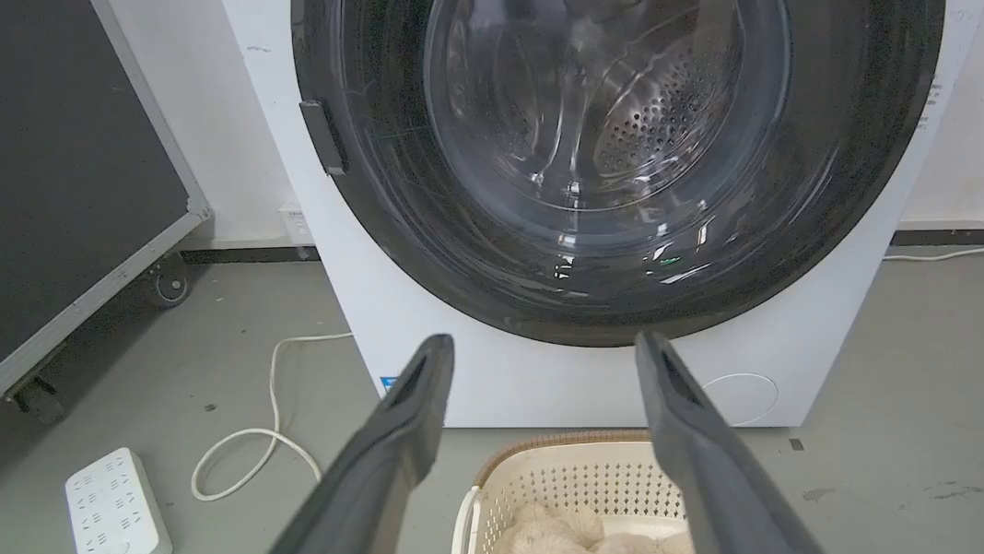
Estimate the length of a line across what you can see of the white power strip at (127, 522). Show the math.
True size ~ 11.1 cm
Opposite edges: (75, 541), (158, 511)
Size in pixels = sqrt((158 - 75)**2 + (541 - 511)**2) = 88 px
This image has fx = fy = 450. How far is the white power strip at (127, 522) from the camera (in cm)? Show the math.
Distance from the camera = focal length * true size / size in pixels = 450 * 11.1 / 88 = 56.8 cm
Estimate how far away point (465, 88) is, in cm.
40.2
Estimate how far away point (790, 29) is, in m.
0.343
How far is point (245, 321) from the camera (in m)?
0.969
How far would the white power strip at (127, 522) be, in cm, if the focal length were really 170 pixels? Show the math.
Distance from the camera = focal length * true size / size in pixels = 170 * 11.1 / 88 = 21.4 cm
